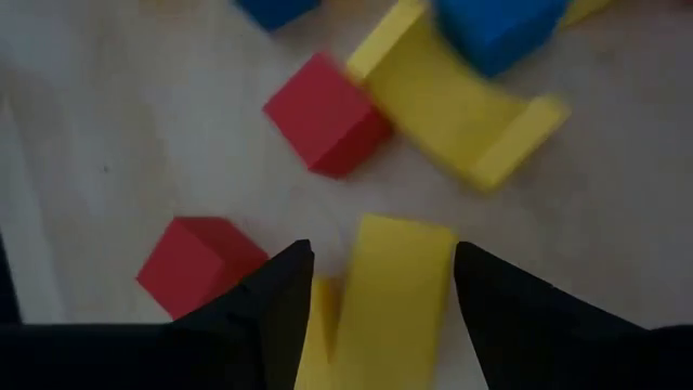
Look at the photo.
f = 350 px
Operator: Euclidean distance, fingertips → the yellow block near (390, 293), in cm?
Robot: Approximately 1.3 centimetres
